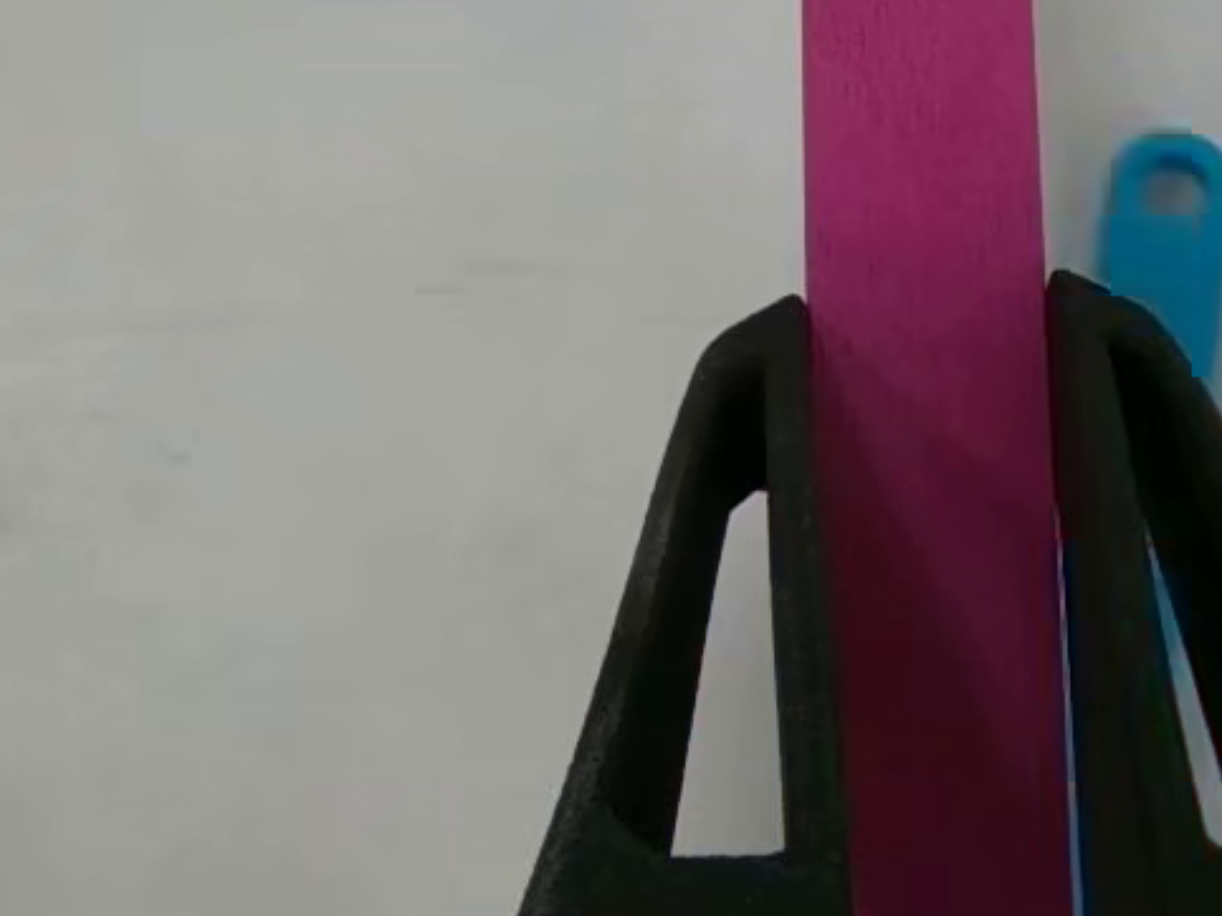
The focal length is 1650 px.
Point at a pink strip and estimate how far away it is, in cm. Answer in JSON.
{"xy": [917, 117], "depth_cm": 13.0}
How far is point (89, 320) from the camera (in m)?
0.244
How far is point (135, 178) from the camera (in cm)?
25.1
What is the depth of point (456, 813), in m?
0.218
